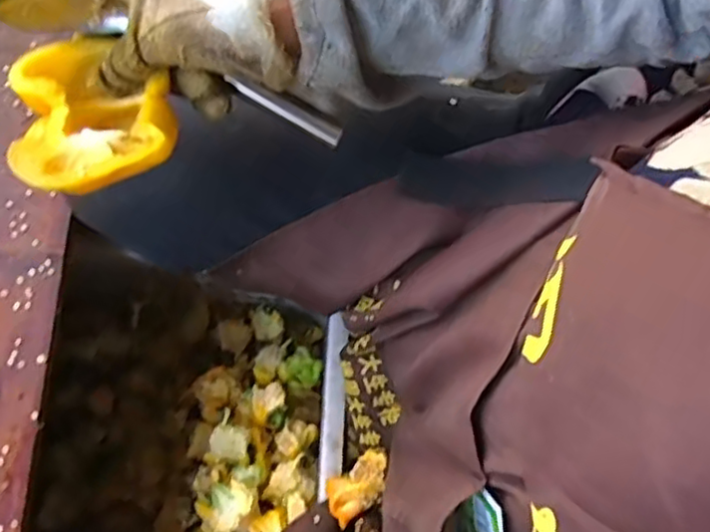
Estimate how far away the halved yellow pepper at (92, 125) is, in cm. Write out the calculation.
Endpoints: (10, 144), (176, 144)
True size: about 9.3 cm
Size in pixels = 176 - 10 = 166 px
Focal length: about 650 px
Distance = focal length * true size / size in pixels = 650 * 9.3 / 166 = 36.4 cm
